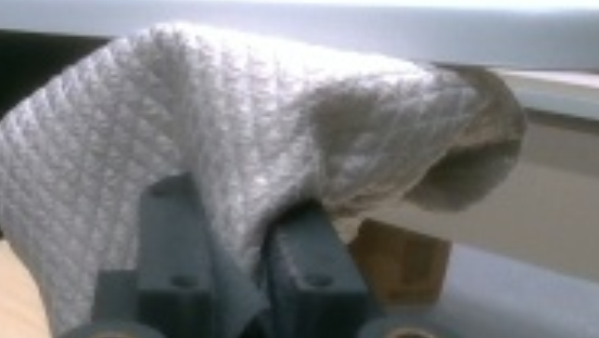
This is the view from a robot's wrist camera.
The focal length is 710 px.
Now find how far the point at (362,268) is from the beige textured cloth at (252,138). Report lengths in cm. Digits only.
Answer: 211.5
Depth estimate for the point at (151,63), please. Report lengths in cm. Digits only.
Answer: 9.4
In terms of distance from the camera, does the beige textured cloth at (252,138) exceed the point at (47,8)? (yes/no)
Answer: No.
Is the camera closer to the point at (502,274) than to the point at (320,261)? (yes/no)
Answer: No.
